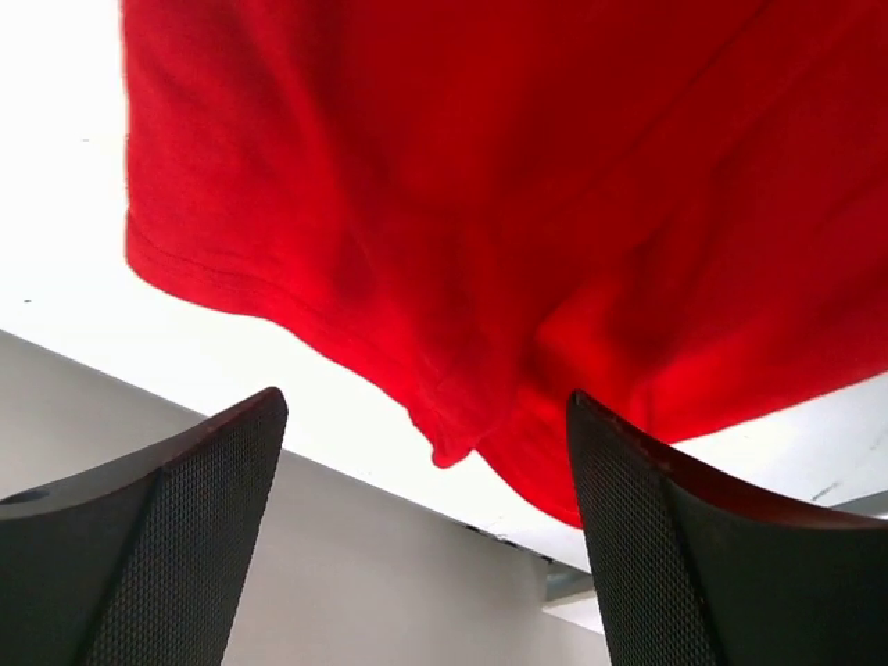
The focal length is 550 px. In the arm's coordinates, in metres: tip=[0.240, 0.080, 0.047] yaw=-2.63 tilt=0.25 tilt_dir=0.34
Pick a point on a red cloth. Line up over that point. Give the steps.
Red cloth: at (507, 204)
Spot straight below the gripper: (438, 352)
Offset right in the image: about 0.015 m
Offset up in the image: about 0.045 m
Image right, in the arm's axes = (cos(yaw), sin(yaw)) = (cos(-2.63), sin(-2.63)) = (-0.872, -0.490)
Image up, in the arm's axes = (-sin(yaw), cos(yaw)) = (0.490, -0.872)
Move = offset right * image right + offset up * image up = 0.015 * (-0.872, -0.490) + 0.045 * (0.490, -0.872) = (0.009, -0.047) m
Goal = tip + move = (0.240, 0.080) + (0.009, -0.047) = (0.249, 0.033) m
Length of the move = sqrt(0.009^2 + (-0.047)^2) = 0.048 m
Lined up to begin with (within 0.02 m)? 0.048 >= 0.02, so no
